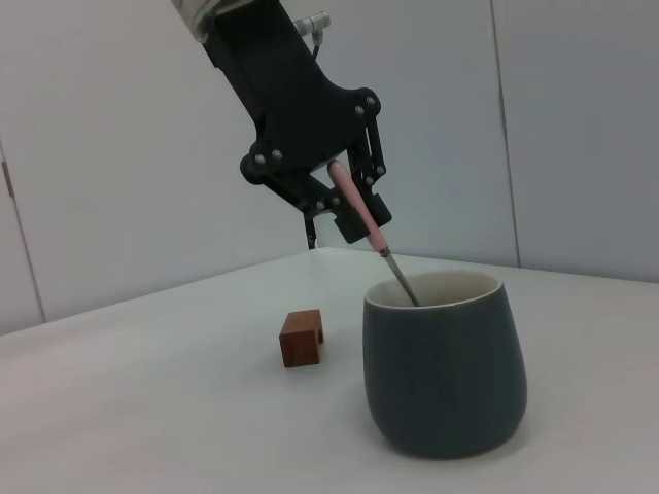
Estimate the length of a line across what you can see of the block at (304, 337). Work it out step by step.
True size ≈ 3.9 cm
Edge pixels: (280, 341), (322, 335)
Apparent size = √((322 − 280)² + (341 − 335)²) = 42 px
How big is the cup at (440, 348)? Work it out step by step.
True size ≈ 11.6 cm
Edge pixels: (430, 274), (456, 457)
Apparent size = √((456 − 430)² + (457 − 274)²) = 185 px
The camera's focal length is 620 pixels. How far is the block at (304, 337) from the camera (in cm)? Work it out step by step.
Depth = focal length × true size ÷ apparent size = 620 × 3.9 ÷ 42 = 57.6 cm
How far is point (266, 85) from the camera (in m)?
0.361
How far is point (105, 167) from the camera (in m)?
0.882
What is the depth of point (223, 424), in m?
0.451
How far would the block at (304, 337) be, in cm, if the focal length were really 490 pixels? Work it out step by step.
Depth = focal length × true size ÷ apparent size = 490 × 3.9 ÷ 42 = 45.5 cm
